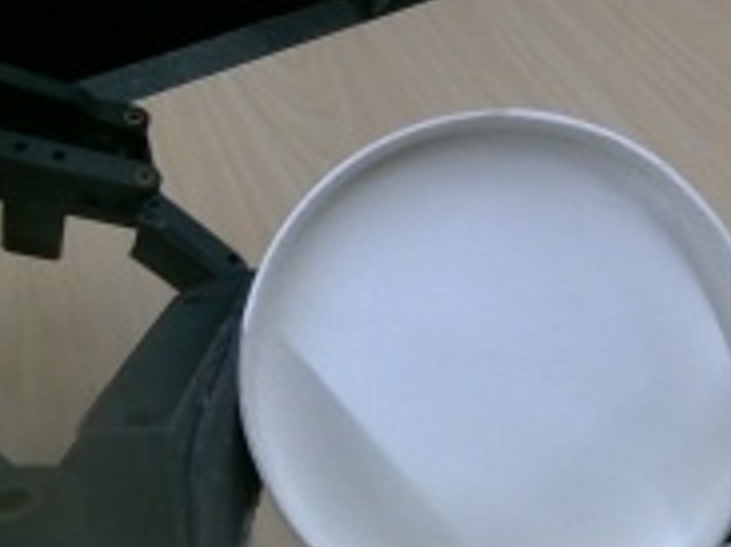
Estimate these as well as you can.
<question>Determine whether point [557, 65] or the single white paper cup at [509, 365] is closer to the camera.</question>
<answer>The single white paper cup at [509, 365].</answer>
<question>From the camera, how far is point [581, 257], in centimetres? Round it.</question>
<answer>8 centimetres.</answer>
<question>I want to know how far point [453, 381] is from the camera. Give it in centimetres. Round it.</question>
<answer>8 centimetres.</answer>
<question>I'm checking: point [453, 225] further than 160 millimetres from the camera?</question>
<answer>No.</answer>
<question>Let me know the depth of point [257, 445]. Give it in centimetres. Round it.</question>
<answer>8 centimetres.</answer>
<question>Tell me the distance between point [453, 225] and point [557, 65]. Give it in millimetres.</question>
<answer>398 millimetres.</answer>
